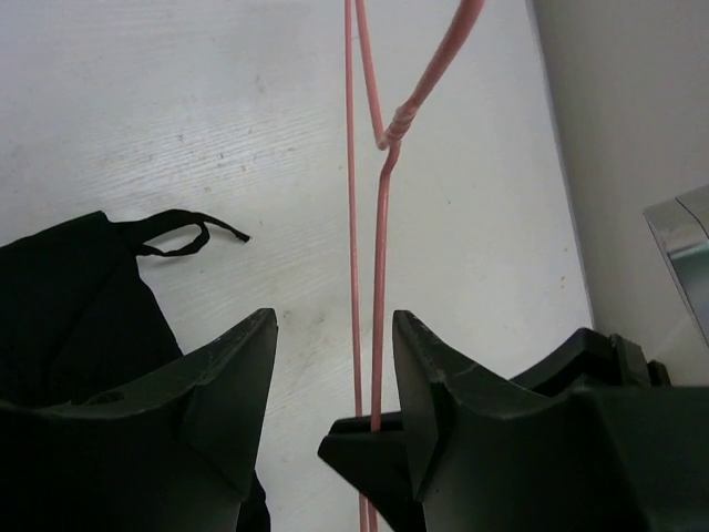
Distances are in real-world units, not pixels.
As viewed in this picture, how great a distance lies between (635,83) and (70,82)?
1.734 feet

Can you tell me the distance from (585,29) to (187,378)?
0.57 meters

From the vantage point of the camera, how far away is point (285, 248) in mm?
360

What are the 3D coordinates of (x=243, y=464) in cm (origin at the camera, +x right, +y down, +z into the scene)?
(-2.7, 4.6, 10.3)

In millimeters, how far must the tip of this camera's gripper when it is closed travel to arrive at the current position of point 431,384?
68

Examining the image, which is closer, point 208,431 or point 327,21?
point 208,431

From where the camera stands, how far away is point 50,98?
0.28 m

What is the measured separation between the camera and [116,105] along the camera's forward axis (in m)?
0.30

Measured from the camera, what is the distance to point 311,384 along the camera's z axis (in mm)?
378

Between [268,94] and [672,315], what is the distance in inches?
20.64

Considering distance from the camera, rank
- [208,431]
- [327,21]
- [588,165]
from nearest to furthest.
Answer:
1. [208,431]
2. [327,21]
3. [588,165]

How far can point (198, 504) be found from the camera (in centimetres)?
7.6

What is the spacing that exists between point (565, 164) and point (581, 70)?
108mm

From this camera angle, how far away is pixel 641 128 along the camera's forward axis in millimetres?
473

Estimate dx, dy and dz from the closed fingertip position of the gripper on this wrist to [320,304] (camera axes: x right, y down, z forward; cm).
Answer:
(-2.6, 1.2, 22.8)

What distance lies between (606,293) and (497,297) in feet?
0.66

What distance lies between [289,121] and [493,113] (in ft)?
0.76

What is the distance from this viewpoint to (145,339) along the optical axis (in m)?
0.28

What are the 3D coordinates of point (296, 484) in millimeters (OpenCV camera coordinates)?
(-53, 186, 376)

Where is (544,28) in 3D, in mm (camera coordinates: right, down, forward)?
(218, -285, 501)

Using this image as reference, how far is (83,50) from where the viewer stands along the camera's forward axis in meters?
0.29

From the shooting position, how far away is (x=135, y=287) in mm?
270

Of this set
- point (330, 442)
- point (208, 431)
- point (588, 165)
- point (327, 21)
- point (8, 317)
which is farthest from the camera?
point (588, 165)

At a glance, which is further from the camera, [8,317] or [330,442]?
[8,317]

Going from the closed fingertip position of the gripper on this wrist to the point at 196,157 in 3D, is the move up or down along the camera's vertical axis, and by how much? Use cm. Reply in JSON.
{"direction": "up", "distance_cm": 10.2}

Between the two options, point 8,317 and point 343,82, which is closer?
point 8,317

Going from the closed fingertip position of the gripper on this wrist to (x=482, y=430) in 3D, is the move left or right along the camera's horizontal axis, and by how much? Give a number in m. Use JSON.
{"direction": "right", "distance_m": 0.021}
